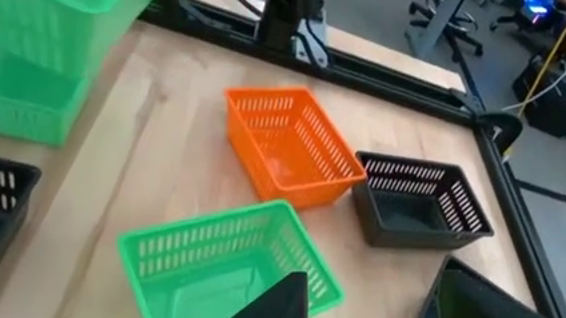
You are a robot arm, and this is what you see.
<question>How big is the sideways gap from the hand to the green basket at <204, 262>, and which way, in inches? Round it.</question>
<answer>Left by 5 inches.</answer>
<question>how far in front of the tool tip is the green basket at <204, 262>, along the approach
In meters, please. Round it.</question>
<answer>Roughly 0.25 meters.</answer>
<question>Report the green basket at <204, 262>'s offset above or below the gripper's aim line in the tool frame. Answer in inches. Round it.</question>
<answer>Down by 5 inches.</answer>
